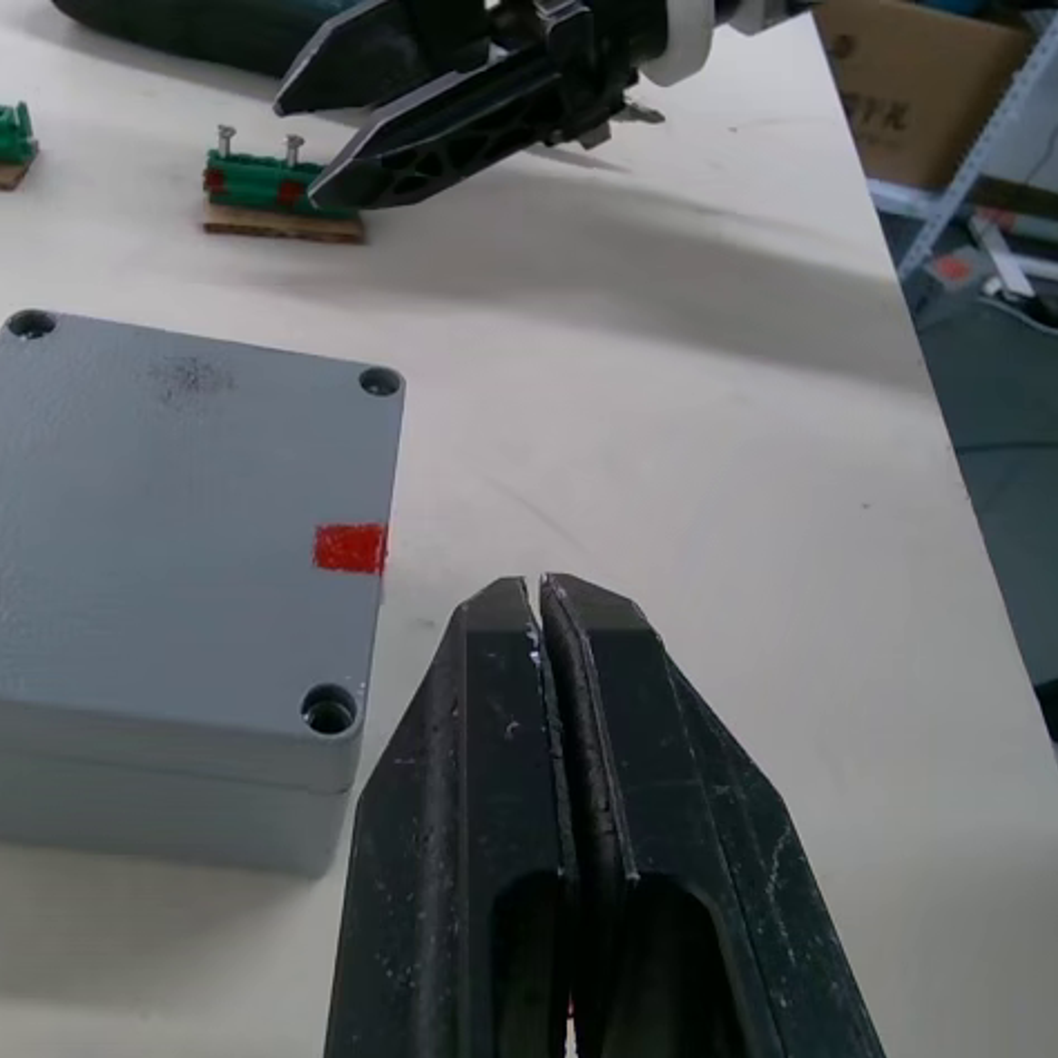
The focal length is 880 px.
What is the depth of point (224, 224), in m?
0.27
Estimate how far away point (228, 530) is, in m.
0.13
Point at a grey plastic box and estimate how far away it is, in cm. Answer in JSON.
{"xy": [97, 641], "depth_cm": 11.6}
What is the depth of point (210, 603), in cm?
12.3
